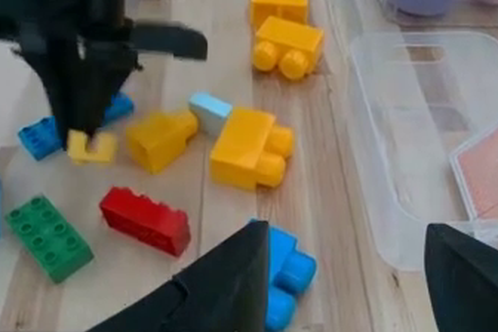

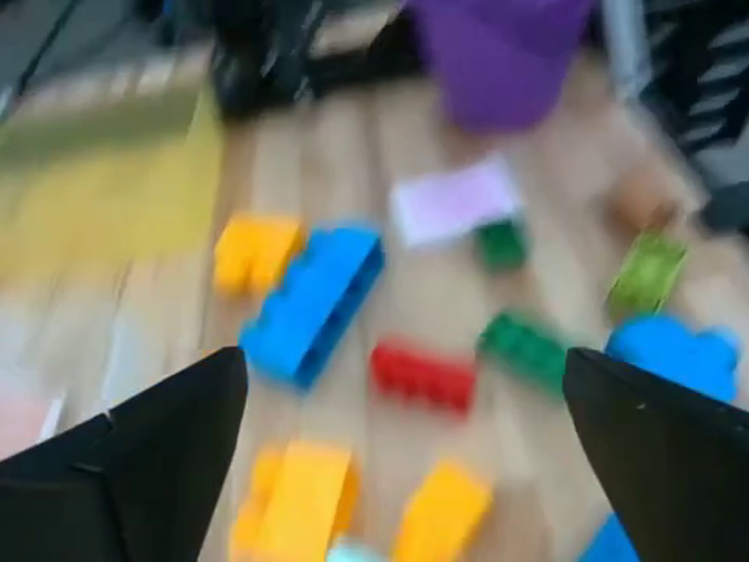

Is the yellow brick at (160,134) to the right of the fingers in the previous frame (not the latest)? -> No
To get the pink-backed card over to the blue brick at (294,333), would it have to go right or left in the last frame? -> Left
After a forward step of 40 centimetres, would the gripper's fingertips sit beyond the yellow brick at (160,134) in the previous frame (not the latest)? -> Yes
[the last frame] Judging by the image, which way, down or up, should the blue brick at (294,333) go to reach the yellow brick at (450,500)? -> Down
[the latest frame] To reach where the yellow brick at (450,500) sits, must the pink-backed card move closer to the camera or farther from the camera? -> Closer
